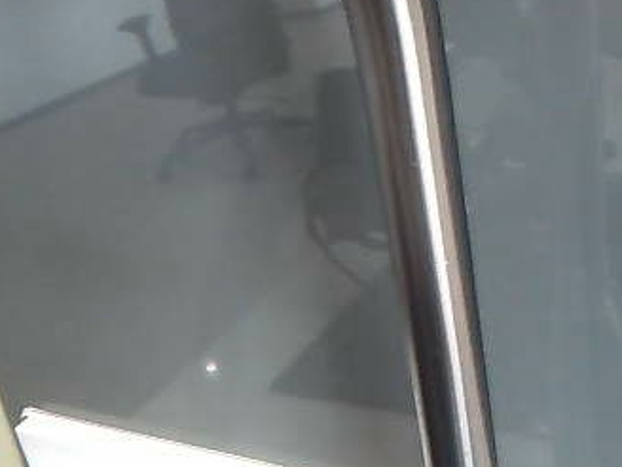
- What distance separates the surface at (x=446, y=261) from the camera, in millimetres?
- Roughly 255 millimetres from the viewpoint.
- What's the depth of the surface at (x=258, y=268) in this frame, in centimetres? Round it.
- About 39 centimetres from the camera.
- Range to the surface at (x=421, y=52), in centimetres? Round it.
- That's 23 centimetres.
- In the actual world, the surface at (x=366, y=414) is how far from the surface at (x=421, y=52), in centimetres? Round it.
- 21 centimetres or so.
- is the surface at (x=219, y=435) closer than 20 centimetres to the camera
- No
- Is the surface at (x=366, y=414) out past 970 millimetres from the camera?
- No
